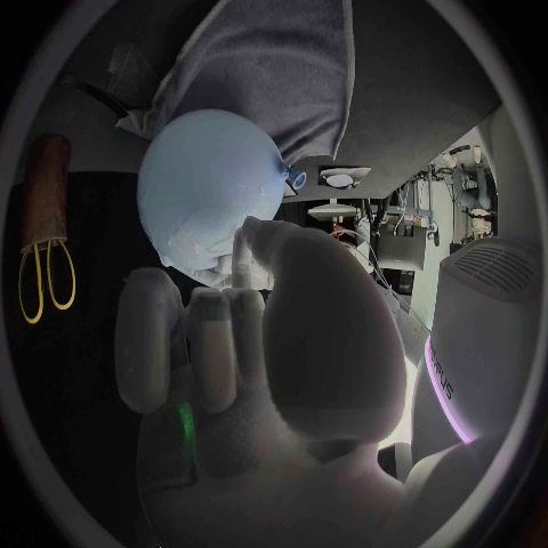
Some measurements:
How far is the surface at (166, 162) from where the picture was taken (millimetres)? Number only. -> 108
How far from the camera would you say the surface at (380, 133) is (millimetres)? Number only. -> 173
Need depth of the surface at (282, 115) from the camera. I need it in millimetres. Number only. -> 166
Need the camera-distance difference: the surface at (396, 248) minus the surface at (203, 192). I need it in millimetres. Number only. -> 932
Is the distance from the camera to the surface at (290, 111) greater than the distance to the surface at (158, 166)? -> yes
Could you tell me how far apart the surface at (380, 133) and the surface at (282, 115) really are (millimetres)? Number only. -> 167
How far would I have to move to get from the surface at (158, 166) to the surface at (396, 248) in a straight line (millimetres)? Number only. -> 1528
